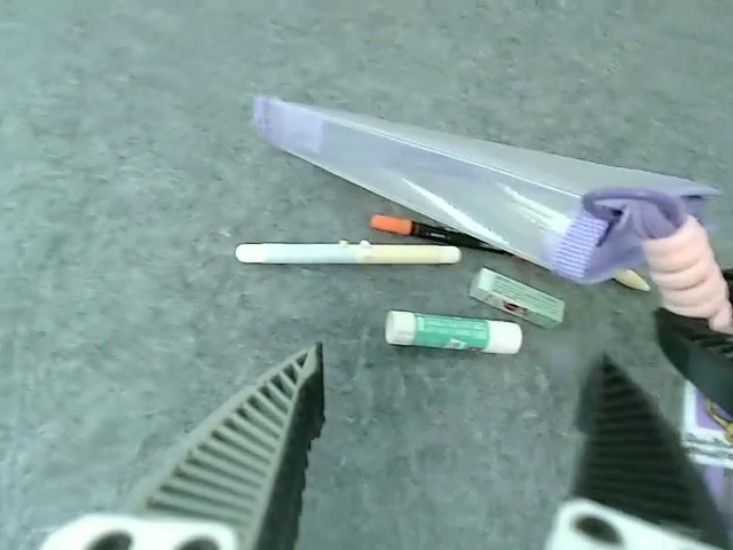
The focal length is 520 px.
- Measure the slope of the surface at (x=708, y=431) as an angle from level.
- 0 deg.
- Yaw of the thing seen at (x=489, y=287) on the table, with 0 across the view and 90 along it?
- 21 deg.
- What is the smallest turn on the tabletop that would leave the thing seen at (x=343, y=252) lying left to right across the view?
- 4 deg.
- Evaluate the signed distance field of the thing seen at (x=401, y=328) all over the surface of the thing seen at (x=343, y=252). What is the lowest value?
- 3 centimeters.
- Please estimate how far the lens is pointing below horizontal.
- 64 deg.
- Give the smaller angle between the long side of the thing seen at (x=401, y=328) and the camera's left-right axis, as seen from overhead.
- 2 deg.
